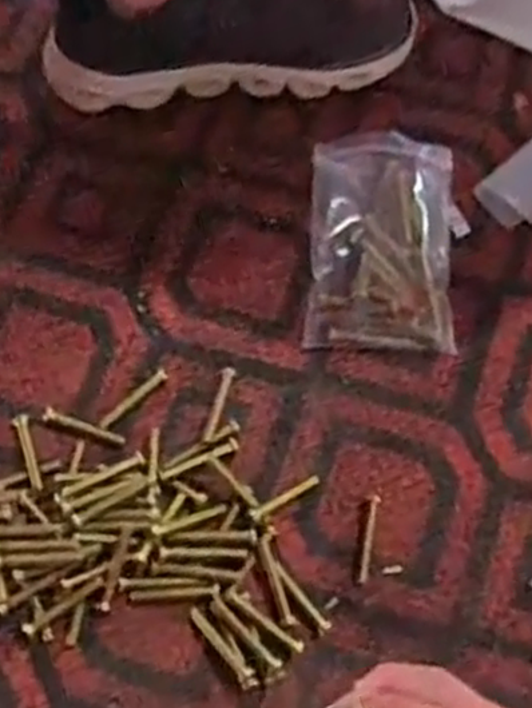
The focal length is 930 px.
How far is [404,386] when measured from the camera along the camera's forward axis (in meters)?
0.608

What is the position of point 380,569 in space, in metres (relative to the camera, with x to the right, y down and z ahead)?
(0.069, 0.130, 0.558)

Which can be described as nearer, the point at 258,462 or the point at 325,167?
the point at 258,462

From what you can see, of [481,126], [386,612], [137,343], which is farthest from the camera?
[481,126]

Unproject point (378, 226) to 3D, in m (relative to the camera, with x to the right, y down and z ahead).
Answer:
(0.075, -0.085, 0.631)

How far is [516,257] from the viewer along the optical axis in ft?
2.101

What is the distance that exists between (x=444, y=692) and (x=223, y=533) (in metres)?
0.199

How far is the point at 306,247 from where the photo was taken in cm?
63.2

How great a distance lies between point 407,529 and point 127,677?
19.0 centimetres

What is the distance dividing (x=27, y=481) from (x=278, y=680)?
0.628ft

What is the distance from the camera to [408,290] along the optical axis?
2.018 ft

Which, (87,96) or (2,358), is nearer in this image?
(2,358)

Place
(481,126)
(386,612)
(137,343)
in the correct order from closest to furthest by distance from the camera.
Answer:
(386,612) → (137,343) → (481,126)

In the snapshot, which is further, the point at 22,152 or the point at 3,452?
the point at 22,152

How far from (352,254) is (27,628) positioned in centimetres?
31.5

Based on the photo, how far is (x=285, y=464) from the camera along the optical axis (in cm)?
58.0

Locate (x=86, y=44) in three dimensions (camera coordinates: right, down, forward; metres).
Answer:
(-0.129, -0.221, 0.673)

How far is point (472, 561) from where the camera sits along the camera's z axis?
56.2cm

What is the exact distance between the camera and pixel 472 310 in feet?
2.050

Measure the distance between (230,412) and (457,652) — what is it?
0.650 ft

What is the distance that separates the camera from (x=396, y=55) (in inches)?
25.75

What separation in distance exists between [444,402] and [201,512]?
172mm

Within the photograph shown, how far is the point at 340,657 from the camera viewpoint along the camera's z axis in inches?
21.06
